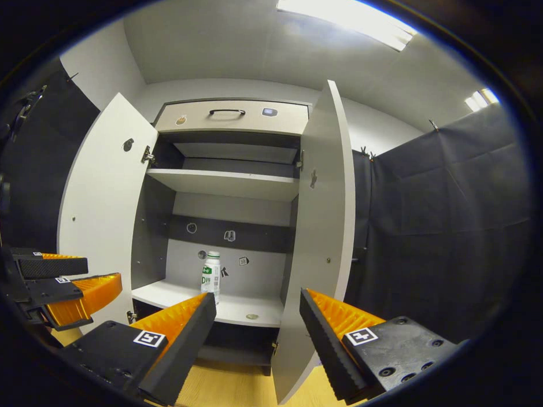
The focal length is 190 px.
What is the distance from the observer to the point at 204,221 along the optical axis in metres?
0.69

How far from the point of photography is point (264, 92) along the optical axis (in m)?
1.69

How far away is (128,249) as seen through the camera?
0.40 metres

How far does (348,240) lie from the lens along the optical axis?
20.3 centimetres

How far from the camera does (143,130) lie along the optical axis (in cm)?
41.7

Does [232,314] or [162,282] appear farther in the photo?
[162,282]

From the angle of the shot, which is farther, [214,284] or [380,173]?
[380,173]

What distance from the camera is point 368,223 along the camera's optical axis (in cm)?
111.1

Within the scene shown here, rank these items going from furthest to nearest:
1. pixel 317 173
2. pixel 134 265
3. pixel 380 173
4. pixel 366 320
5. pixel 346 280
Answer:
pixel 380 173 > pixel 134 265 > pixel 317 173 > pixel 346 280 > pixel 366 320

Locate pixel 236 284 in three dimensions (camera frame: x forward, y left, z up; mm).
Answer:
(651, 133, -358)

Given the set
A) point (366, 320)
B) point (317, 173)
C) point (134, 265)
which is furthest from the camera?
point (134, 265)

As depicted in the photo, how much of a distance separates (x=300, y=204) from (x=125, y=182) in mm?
476

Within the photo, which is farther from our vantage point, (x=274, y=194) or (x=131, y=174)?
(x=274, y=194)

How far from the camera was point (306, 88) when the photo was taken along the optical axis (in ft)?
5.83

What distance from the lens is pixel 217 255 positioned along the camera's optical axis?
1.698 ft

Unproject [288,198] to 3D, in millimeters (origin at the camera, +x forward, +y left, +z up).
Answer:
(666, -63, 23)

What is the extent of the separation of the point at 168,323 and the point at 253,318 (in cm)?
46.7

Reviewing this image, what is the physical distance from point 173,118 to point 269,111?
33.3cm

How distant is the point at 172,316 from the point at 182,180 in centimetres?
55.3

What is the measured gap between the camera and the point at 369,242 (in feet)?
3.48

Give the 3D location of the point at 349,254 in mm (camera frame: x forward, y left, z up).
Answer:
(199, -94, -67)

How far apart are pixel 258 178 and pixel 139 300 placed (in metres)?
0.60

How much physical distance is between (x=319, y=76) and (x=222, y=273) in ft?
7.48
